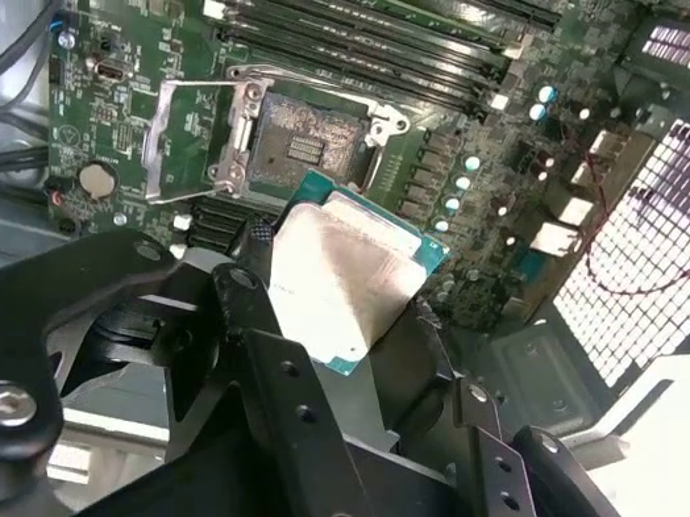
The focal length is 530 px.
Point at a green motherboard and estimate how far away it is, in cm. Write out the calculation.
Pixel: (196, 108)
Edge pixels: (52, 165), (578, 165)
Span in the image = 578 - 52 = 526 px
Physical span: about 30.2 cm
Depth = focal length * physical span / span in the image = 530 * 30.2 / 526 = 30.4 cm
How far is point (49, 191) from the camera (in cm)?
29.8
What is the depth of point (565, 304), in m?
0.297
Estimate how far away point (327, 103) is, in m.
0.280
